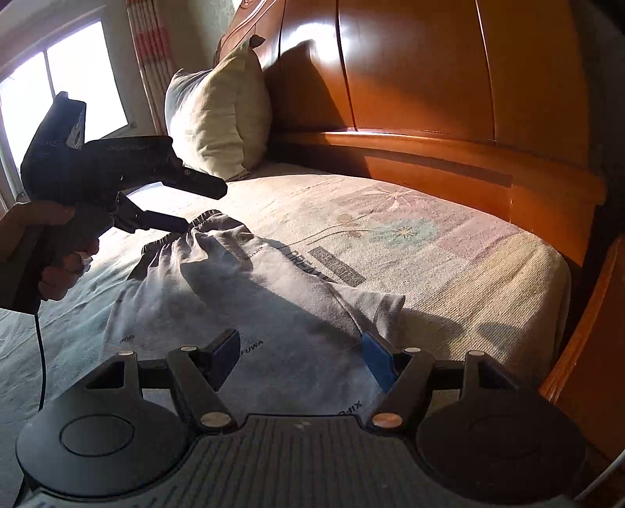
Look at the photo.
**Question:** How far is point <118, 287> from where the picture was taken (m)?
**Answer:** 0.334

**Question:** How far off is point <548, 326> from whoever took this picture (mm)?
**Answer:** 128

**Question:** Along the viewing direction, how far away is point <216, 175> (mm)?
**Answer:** 663

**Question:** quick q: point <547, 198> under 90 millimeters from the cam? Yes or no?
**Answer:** No.

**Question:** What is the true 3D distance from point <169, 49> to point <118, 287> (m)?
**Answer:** 2.491

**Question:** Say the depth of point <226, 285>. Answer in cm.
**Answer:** 22.6

